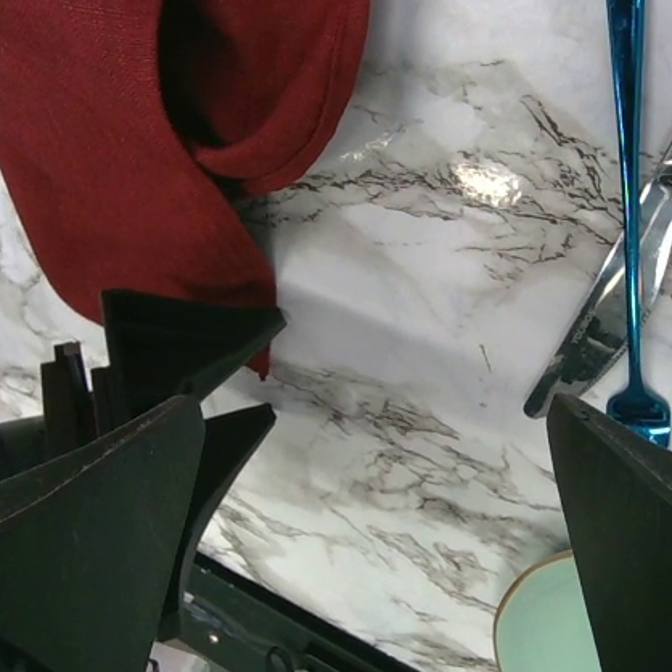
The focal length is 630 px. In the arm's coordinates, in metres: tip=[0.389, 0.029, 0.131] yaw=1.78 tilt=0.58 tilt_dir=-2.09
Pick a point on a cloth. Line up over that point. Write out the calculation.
Cloth: at (153, 81)
Going straight down, the gripper lands at: (515, 247)
Error right in the picture ~ -0.112 m
Error up in the picture ~ 0.062 m
Picture right, in the arm's axes = (cos(yaw), sin(yaw)) = (cos(1.78), sin(1.78)) = (-0.208, 0.978)
Picture up, in the arm's axes = (-sin(yaw), cos(yaw)) = (-0.978, -0.208)
Move = error right * picture right + error up * picture up = -0.112 * (-0.208, 0.978) + 0.062 * (-0.978, -0.208) = (-0.037, -0.122) m
Target = tip + move = (0.389, 0.029) + (-0.037, -0.122) = (0.352, -0.093) m
Distance to move = sqrt((-0.037)**2 + (-0.122)**2) = 0.127 m
Lined up to begin with (within 0.02 m)? 0.127 >= 0.02, so no
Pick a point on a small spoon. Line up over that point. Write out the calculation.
Small spoon: at (639, 407)
Going straight down, the gripper lands at: (515, 247)
Error right in the picture ~ 0.055 m
Error up in the picture ~ -0.058 m
Picture right, in the arm's axes = (cos(yaw), sin(yaw)) = (cos(1.78), sin(1.78)) = (-0.208, 0.978)
Picture up, in the arm's axes = (-sin(yaw), cos(yaw)) = (-0.978, -0.208)
Move = error right * picture right + error up * picture up = 0.055 * (-0.208, 0.978) + (-0.058) * (-0.978, -0.208) = (0.045, 0.066) m
Target = tip + move = (0.389, 0.029) + (0.045, 0.066) = (0.434, 0.095) m
Distance to move = sqrt(0.045**2 + 0.066**2) = 0.080 m
Lined up to begin with (within 0.02 m)? 0.080 >= 0.02, so no
